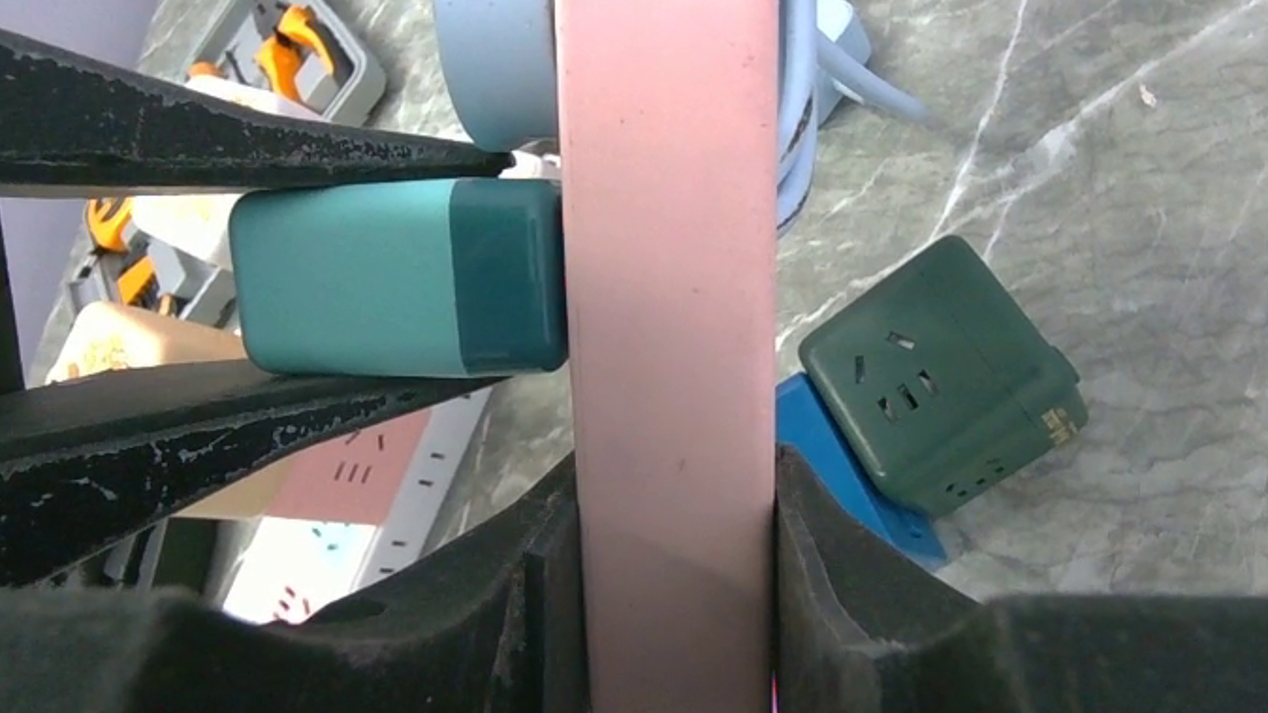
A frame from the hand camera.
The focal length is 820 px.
Q1. For the teal plug to end up at the green cube adapter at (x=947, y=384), does it shift right or left?
A1. right

Q2. To get the green cube adapter onto the teal plug, is the required image direction down or up?
A2. up

Q3. Is the teal plug small enough across to fit between gripper fingers set to 5 centimeters?
A3. yes

Q4. The teal plug is staying where it is; to get the green cube adapter there, must it go farther from the camera or closer to it?
A4. closer

